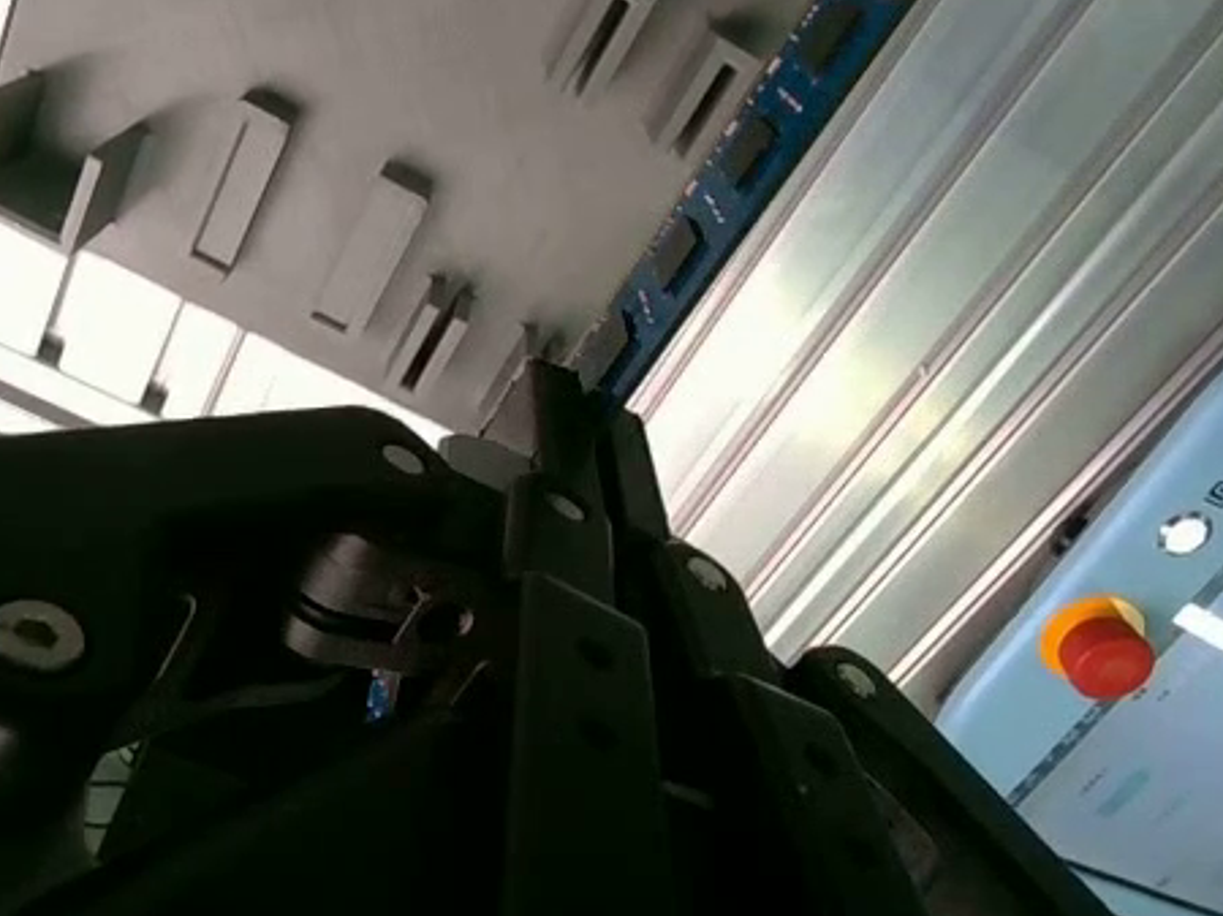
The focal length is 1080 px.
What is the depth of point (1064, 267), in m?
0.356
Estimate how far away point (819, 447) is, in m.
0.395
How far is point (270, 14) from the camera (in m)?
0.319
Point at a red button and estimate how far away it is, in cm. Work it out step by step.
Pixel: (1104, 656)
Endpoints: (1076, 629), (1135, 688)
Size in pixels = sqrt((1135 - 1076)**2 + (688 - 629)**2) = 83 px
Physical size ~ 2.9 cm
Distance = focal length * physical size / size in pixels = 1080 * 2.9 / 83 = 37.7 cm
